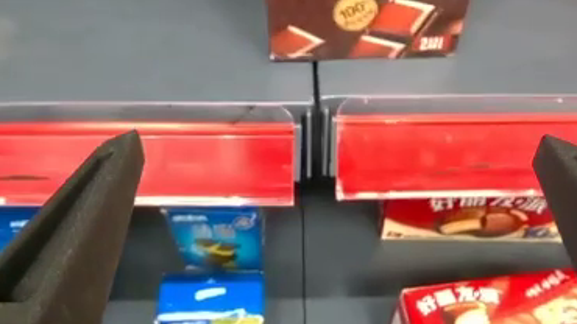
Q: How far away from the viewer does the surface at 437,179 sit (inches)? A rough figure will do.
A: 10 in
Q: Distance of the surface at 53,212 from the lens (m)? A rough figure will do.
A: 0.09 m
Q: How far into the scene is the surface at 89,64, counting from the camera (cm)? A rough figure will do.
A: 25 cm
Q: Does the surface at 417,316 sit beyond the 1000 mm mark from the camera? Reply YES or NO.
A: NO
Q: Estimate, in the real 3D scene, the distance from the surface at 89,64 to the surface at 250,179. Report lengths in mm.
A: 97 mm
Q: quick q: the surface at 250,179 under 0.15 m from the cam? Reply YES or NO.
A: NO
